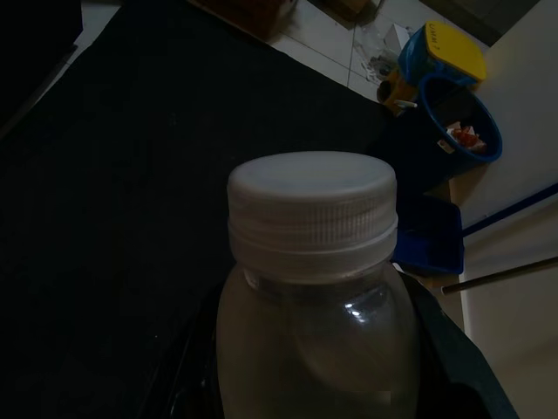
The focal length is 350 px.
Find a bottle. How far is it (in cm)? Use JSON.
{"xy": [299, 320], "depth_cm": 6.3}
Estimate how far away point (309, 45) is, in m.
0.777
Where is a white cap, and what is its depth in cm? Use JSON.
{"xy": [312, 217], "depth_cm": 6.1}
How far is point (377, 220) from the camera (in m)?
0.065
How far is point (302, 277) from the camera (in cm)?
6.2
